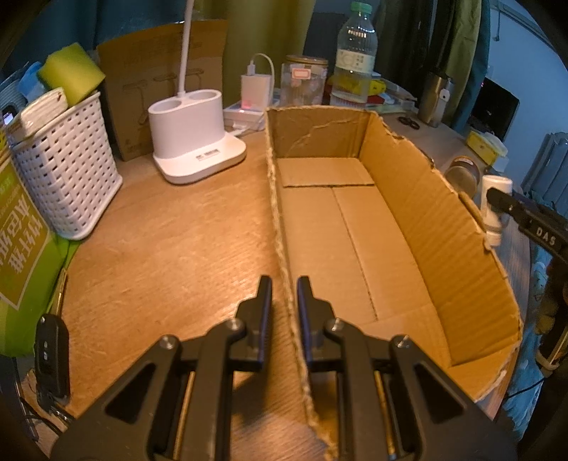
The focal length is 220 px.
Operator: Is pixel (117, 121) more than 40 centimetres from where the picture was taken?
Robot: nope
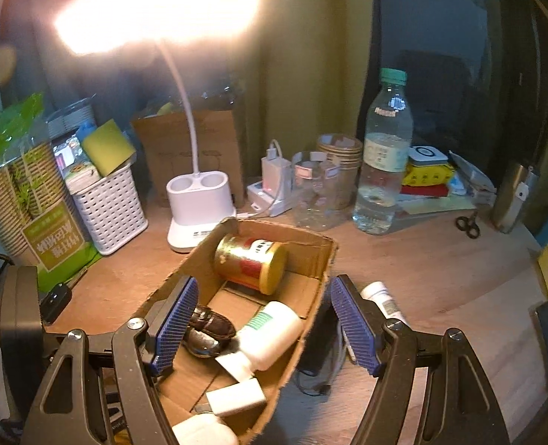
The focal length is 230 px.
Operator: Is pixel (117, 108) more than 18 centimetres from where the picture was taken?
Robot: yep
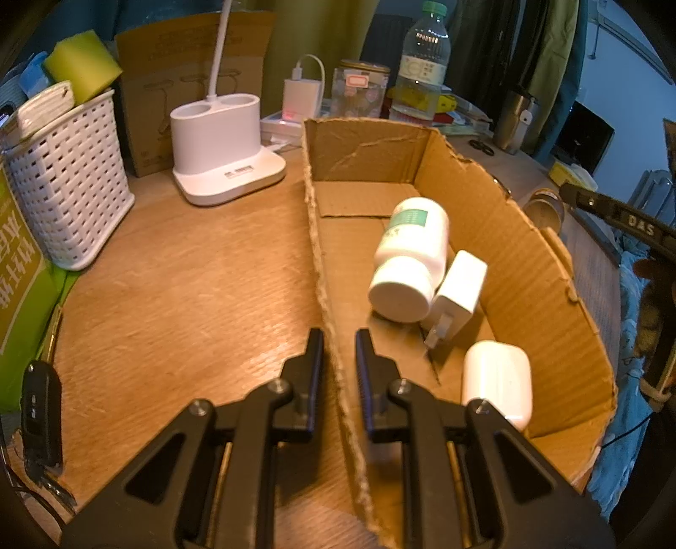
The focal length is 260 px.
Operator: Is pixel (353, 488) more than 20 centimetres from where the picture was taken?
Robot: nope
